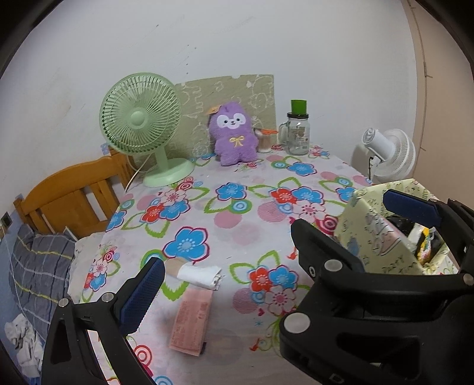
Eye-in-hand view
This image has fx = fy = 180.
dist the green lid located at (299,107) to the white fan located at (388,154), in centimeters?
50.0
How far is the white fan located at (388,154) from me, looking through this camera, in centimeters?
59.1
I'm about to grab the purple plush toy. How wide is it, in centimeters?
13.0
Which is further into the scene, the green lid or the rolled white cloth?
green lid
